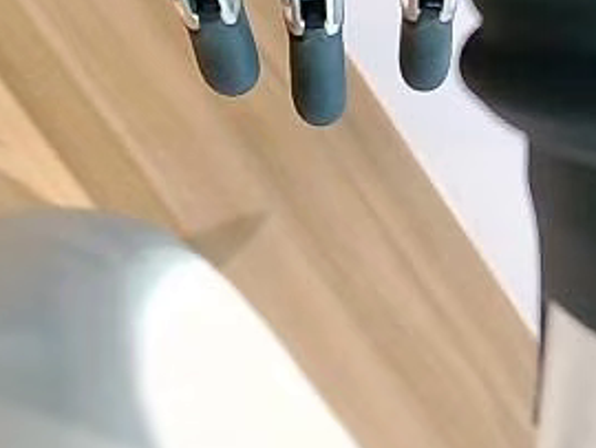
camera range to the spot at (250,173):
13 centimeters.
the spot at (409,307) z distance from camera:
13 centimeters.
camera range to the spot at (358,321):
13 centimeters.
depth of the spot at (96,98):
12 centimeters.
